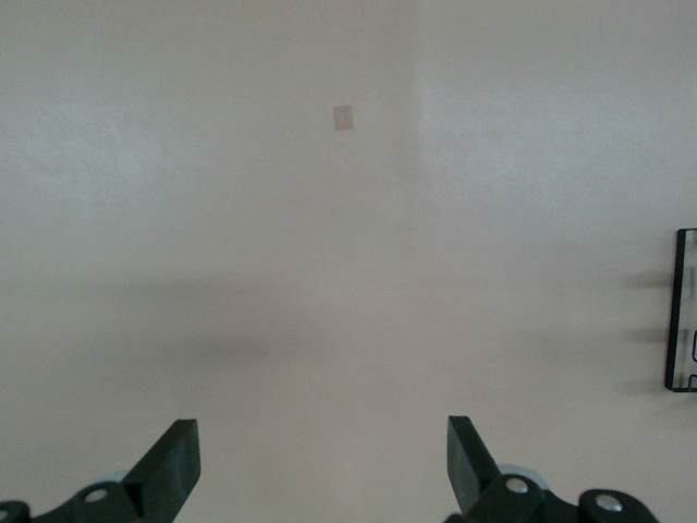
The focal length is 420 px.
**Question:** In this picture, how far from the camera is the point at column 365, row 402, in cm? Leave out the unit.
**Answer:** 58.9

**Question:** In this picture, how far from the camera is the point at column 14, row 294, in cm? Leave out the unit.
**Answer:** 56.9

**Question:** In this picture, how far from the camera is the point at column 137, row 236, in cm? Leave out the unit.
**Answer:** 55.9

**Question:** In this picture, how far from the camera is the point at column 632, row 44, in cm? Leave out the unit.
**Answer:** 52.7

**Question:** In this picture, how far from the camera is the point at column 602, row 140, in cm? Leave out the unit.
**Answer:** 54.2

**Question:** In this picture, how far from the camera is the point at column 104, row 307, in cm? Leave out the unit.
**Answer:** 57.2

**Question:** Tell me how far into the scene the point at column 246, row 250 sits, measured from the camera. Use cm. Leave out the unit.
**Answer:** 56.1

**Question:** Estimate the distance that separates the point at column 365, row 402 and the point at column 246, row 250. Use cm. Leave out the unit.
**Answer:** 26.6

